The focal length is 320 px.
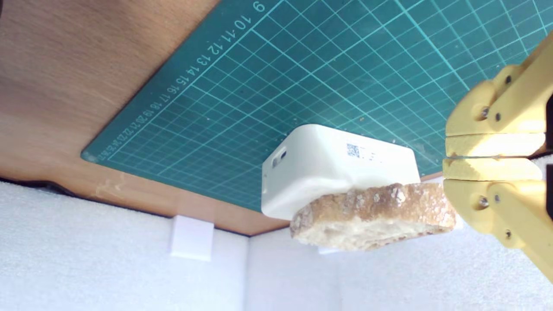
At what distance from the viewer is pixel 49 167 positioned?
0.416m

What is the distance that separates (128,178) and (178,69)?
24.5cm

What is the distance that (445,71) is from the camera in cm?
24.8

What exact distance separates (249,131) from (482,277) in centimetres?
31.0

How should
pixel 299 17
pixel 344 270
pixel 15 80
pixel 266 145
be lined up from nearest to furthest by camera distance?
pixel 299 17
pixel 15 80
pixel 266 145
pixel 344 270

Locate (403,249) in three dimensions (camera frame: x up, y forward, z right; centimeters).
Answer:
(-11.8, 44.2, 18.6)

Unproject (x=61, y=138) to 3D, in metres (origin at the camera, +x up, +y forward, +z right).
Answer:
(0.027, 0.352, -0.222)

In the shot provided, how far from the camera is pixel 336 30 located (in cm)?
21.6

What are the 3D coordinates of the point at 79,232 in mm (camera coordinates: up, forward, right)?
(-100, 471, -272)

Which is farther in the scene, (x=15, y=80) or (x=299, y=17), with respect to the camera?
(x=15, y=80)

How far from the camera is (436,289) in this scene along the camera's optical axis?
1.302 feet

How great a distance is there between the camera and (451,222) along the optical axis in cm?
25.2

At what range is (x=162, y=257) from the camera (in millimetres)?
547

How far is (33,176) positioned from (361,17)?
452mm

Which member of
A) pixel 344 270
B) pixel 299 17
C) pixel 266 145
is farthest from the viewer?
pixel 344 270

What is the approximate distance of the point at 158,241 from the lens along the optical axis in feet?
1.808

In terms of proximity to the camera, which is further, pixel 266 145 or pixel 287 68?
pixel 266 145

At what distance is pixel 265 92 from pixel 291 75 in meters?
0.029

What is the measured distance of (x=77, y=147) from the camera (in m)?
0.367

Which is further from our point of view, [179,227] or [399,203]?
[179,227]

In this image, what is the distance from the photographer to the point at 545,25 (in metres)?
0.204

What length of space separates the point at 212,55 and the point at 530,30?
8.58 inches

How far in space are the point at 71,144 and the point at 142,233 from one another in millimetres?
221
